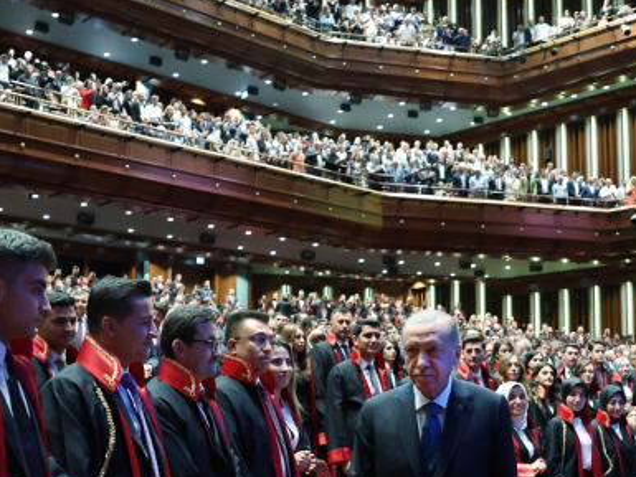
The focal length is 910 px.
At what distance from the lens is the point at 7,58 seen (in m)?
11.0

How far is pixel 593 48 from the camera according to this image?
54.6ft

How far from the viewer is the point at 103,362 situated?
2.17 meters

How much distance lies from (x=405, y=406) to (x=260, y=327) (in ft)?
2.66

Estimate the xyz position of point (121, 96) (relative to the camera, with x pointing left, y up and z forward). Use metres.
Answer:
(2.59, 1.87, 12.03)

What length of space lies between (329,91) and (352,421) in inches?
495

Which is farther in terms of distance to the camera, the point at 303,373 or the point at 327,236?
the point at 327,236

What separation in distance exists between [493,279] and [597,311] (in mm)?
2257

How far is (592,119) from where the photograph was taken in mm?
18785

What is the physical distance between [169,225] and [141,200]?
1.91 m

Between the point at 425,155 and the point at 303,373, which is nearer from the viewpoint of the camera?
the point at 303,373

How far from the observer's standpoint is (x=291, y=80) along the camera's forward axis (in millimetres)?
15990

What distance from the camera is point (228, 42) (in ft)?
47.5

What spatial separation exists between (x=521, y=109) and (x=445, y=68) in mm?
2301

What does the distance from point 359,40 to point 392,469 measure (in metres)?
15.3

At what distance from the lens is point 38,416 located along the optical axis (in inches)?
69.1

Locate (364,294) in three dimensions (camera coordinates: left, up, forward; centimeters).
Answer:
(-95, -116, 1895)

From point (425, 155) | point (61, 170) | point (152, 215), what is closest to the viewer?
point (61, 170)

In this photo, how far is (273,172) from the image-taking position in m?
13.3

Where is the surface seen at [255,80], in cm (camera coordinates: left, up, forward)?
(109, 274, 1593)

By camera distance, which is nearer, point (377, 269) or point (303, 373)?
point (303, 373)

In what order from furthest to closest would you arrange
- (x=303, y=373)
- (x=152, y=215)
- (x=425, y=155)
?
(x=425, y=155), (x=152, y=215), (x=303, y=373)

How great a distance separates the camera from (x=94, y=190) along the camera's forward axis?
11.5 m
